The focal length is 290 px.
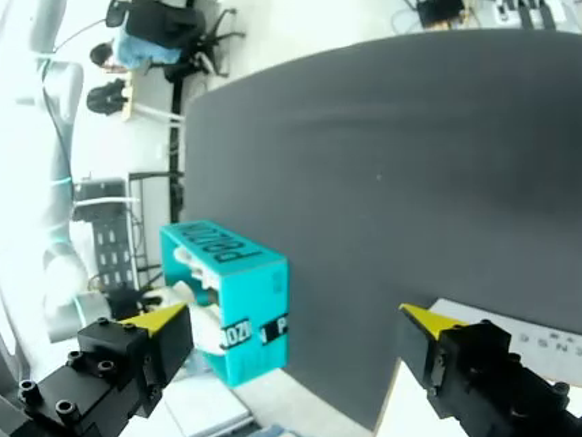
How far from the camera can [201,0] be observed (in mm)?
2504

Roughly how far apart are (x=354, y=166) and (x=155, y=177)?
308.2cm

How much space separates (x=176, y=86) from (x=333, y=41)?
7.537 ft

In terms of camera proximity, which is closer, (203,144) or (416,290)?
(416,290)

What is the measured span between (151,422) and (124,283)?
153.6cm

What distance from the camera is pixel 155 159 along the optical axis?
9.703 ft

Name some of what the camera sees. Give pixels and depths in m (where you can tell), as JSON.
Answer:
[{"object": "teal shoebox", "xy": [234, 301], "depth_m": 0.507}, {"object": "white box", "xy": [552, 342]}]

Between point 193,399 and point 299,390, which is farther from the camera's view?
point 193,399

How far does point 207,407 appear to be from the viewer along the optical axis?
257.4 cm

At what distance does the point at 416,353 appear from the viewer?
0.093m

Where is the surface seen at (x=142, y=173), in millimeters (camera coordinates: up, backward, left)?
(458, -2745, 1588)

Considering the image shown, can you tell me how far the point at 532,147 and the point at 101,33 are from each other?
11.819 ft

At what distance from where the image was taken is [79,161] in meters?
2.385

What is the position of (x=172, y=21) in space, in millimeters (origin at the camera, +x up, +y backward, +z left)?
(1474, -1661, 918)

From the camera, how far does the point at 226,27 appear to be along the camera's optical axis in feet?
6.936

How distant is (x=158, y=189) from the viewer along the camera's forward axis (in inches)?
120.63

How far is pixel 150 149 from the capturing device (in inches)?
113.67
